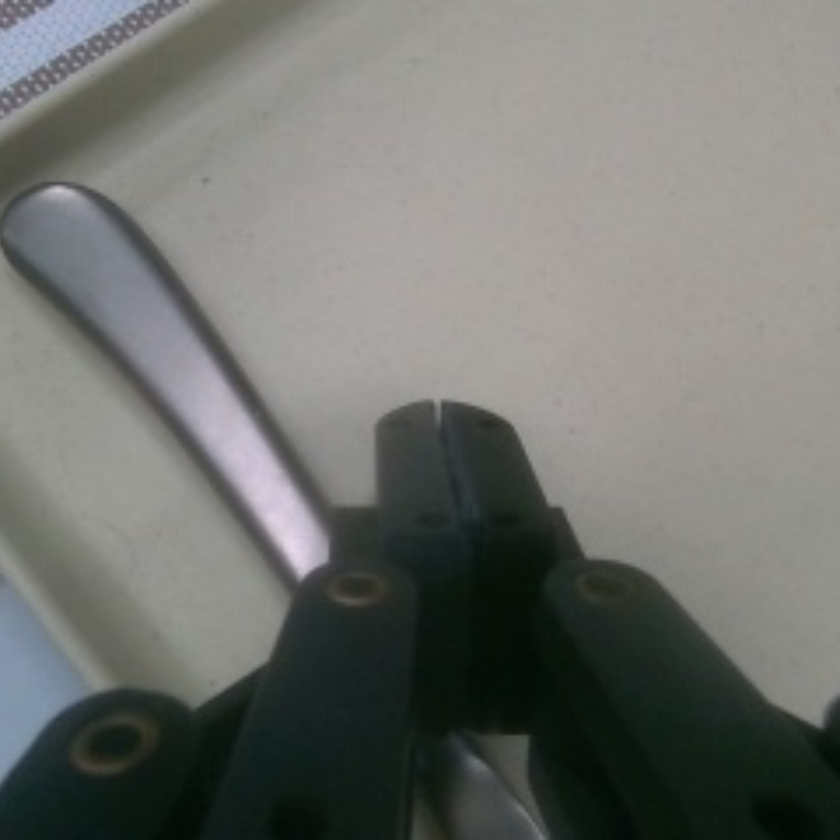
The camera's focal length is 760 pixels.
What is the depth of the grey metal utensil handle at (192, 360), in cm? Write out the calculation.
True size: about 1.4 cm
Endpoints: (149, 398), (218, 338)
Size in the image = sqrt((218 - 149)^2 + (398 - 338)^2) = 91 px
Distance from the camera = focal length * true size / size in the image = 760 * 1.4 / 91 = 11.7 cm
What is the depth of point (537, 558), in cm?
7.6
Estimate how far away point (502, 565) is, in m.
0.08
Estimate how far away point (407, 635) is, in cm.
6.4
